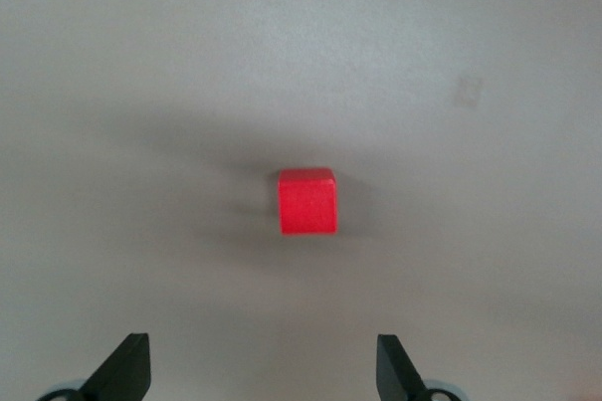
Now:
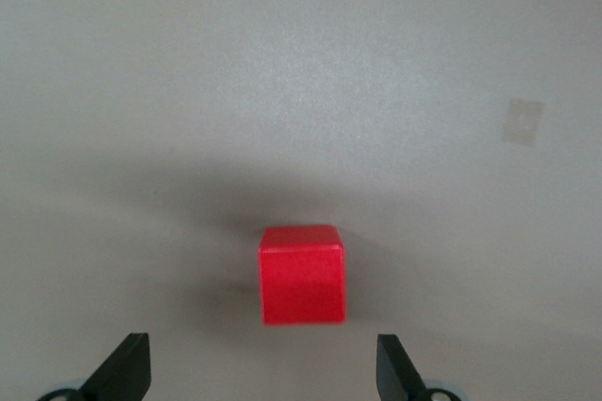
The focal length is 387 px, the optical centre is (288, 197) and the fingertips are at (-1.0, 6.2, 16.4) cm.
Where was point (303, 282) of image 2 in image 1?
[308, 206]
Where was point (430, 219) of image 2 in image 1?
[400, 164]
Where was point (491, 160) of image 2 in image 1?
[445, 121]
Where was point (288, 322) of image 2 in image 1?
[298, 232]
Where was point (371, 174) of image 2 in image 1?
[358, 131]
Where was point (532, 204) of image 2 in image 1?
[475, 153]
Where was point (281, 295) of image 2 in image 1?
[293, 215]
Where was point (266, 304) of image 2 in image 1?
[283, 222]
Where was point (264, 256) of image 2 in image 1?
[281, 188]
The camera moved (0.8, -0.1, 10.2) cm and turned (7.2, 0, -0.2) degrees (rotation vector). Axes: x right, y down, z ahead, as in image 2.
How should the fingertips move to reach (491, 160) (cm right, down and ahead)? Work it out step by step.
Match in image 1: (445, 121)
Lens distortion: small
Corrected for the turn = (445, 121) rotated by (-7.2, 0, 0.2) degrees = (443, 171)
Parallax in x = 443 - 491 = -48 px
Pixels from centre = 443 - 288 = 155 px
Depth = (focal length × move right - pixels from centre × move ahead) / parallax = (387 × 0.8 - 155 × 10.2) / (-48) = (309.6 - 1581) / (-48) = -1271.4 / (-48) = 26.5 cm
Right of the camera = (x - centre x) × depth / focal length = (491 - 288) × 26.5 / 387 = 13.9 cm
Down from the camera = (y - centre y) × depth / focal length = (160 - 197) × 26.5 / 387 = -2.5 cm
From the fingertips = (right, down, depth) - fingertips = (13.9, -2.5, 26.5) - (-1.0, 6.2, 16.4) = (14.9, -8.7, 10.1) cm
Between the fingers? no
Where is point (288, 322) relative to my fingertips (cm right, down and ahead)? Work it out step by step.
Match in image 1: (298, 232)
Lens distortion: small
Corrected for the turn = (298, 232) rotated by (-7.2, 0, 0.2) degrees = (298, 282)
Parallax in y = 282 - 322 = -40 px
Pixels from centre = 282 - 197 = 85 px
Depth = (focal length × move down - pixels from centre × move ahead) / parallax = (387 × (-0.1) - 85 × 10.2) / (-40) = (-38.7 - 867) / (-40) = -905.7 / (-40) = 22.6 cm
Right of the camera = (x - centre x) × depth / focal length = (288 - 288) × 22.6 / 387 = 0.0 cm
Down from the camera = (y - centre y) × depth / focal length = (322 - 197) × 22.6 / 387 = 7.3 cm
From the fingertips = (right, down, depth) - fingertips = (0.0, 7.3, 22.6) - (-1.0, 6.2, 16.4) = (1.0, 1.1, 6.2) cm
Between the fingers? no
